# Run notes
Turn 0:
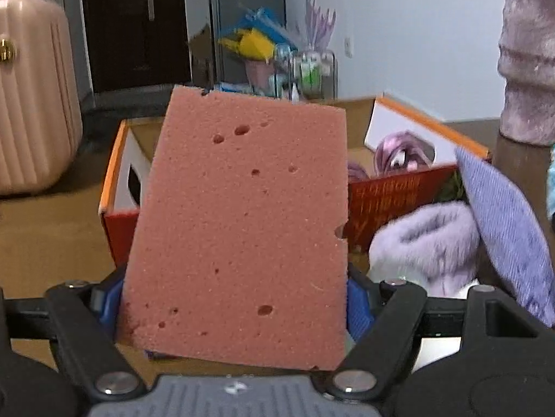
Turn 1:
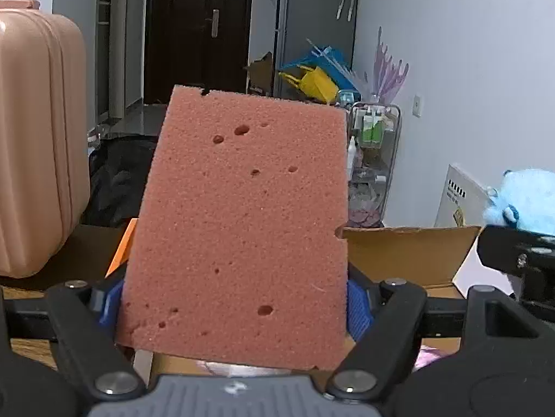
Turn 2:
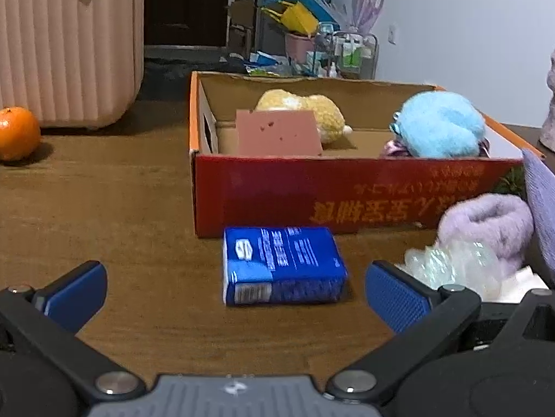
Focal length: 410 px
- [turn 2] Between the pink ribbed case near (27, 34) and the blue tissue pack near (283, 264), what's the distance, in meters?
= 0.368
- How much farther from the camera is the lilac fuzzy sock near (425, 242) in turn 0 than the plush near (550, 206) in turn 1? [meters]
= 0.098
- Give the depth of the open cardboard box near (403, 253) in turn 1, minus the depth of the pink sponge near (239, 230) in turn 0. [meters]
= 0.219
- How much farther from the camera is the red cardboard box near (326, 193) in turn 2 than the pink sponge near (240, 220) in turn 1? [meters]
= 0.164
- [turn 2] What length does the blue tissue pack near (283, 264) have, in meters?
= 0.075
